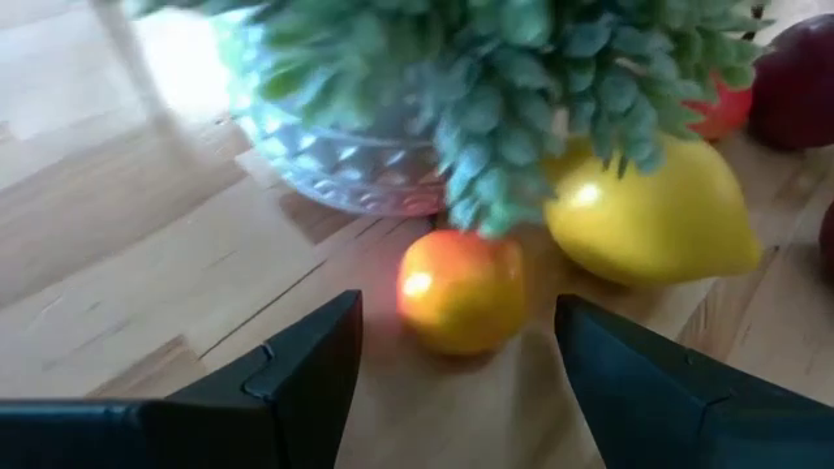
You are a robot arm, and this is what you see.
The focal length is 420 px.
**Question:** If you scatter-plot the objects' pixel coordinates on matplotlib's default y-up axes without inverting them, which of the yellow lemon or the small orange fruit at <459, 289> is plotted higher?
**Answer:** The small orange fruit.

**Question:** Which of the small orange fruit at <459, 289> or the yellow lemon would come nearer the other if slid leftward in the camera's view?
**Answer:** The yellow lemon.

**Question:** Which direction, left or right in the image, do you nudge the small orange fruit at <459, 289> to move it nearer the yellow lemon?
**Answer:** Right.

